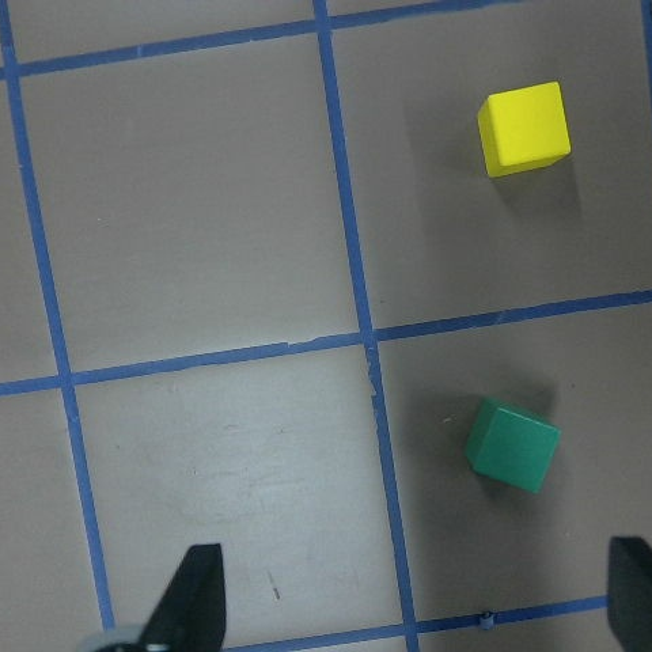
Distance from the fingertips to the yellow cube at pixel <524, 129>: 347 mm.
The gap from the gripper tips to the green cube at pixel <511, 443> is around 301 mm.
